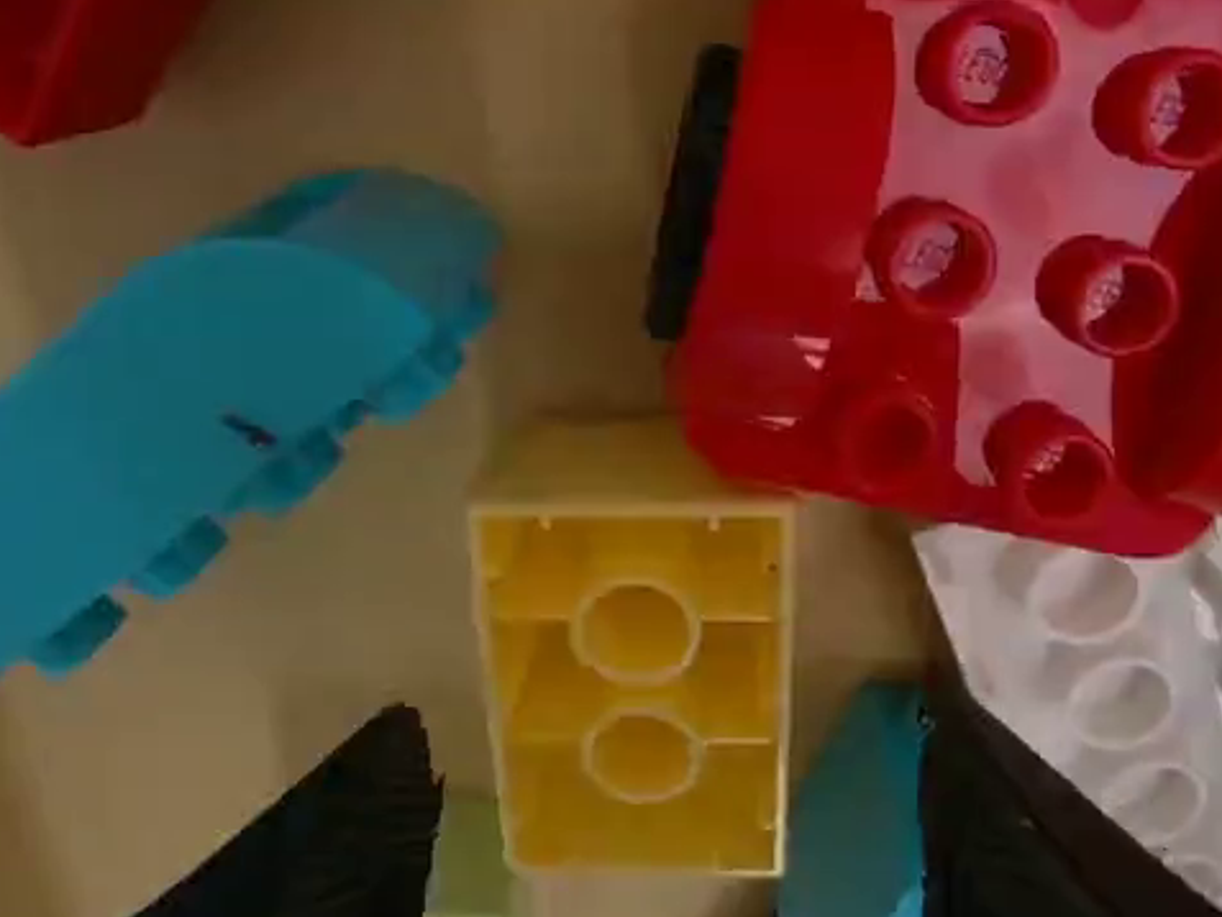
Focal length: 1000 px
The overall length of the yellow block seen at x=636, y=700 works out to 5.0 centimetres.
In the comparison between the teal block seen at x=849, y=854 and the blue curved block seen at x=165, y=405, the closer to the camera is the blue curved block.
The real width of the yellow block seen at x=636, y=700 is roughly 3.2 centimetres.
